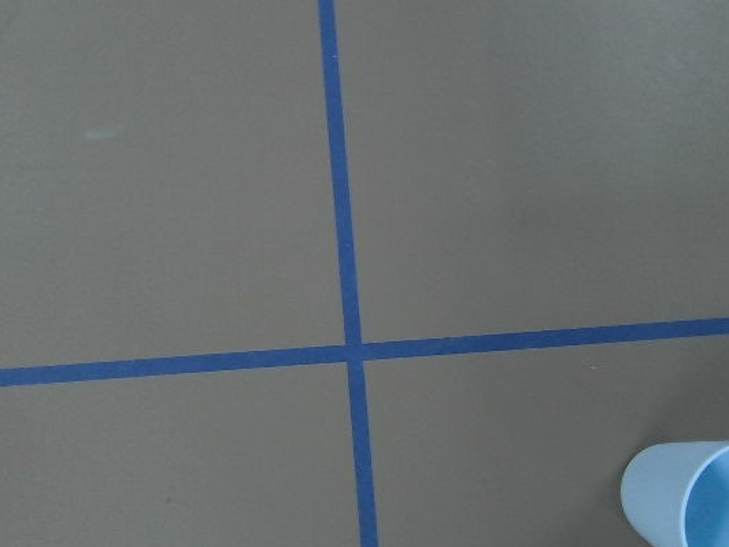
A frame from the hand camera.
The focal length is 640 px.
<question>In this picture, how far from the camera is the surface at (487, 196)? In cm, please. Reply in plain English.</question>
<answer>From the viewpoint of this photo, the surface at (487, 196) is 39.3 centimeters away.</answer>
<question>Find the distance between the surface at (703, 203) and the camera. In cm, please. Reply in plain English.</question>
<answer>Looking through the camera, the surface at (703, 203) is about 39.9 centimeters away.</answer>
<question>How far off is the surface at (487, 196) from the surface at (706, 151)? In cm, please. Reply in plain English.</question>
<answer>Straight-line distance, the surface at (706, 151) to the surface at (487, 196): 14.1 centimeters.</answer>
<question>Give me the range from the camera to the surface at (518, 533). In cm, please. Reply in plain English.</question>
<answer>Measured from the camera, the surface at (518, 533) is 36.6 centimeters away.</answer>
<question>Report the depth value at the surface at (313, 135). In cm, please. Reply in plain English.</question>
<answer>From where the picture was taken, the surface at (313, 135) is about 39.4 centimeters away.</answer>
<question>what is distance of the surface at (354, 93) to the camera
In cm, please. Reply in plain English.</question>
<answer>The distance from the camera to the surface at (354, 93) is 39.9 centimeters.</answer>
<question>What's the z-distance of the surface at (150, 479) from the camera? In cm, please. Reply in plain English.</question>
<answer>The distance between the lens and the surface at (150, 479) is 36.1 centimeters.</answer>
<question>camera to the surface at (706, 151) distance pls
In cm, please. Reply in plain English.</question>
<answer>The camera is separated from the surface at (706, 151) by 40.4 centimeters.</answer>
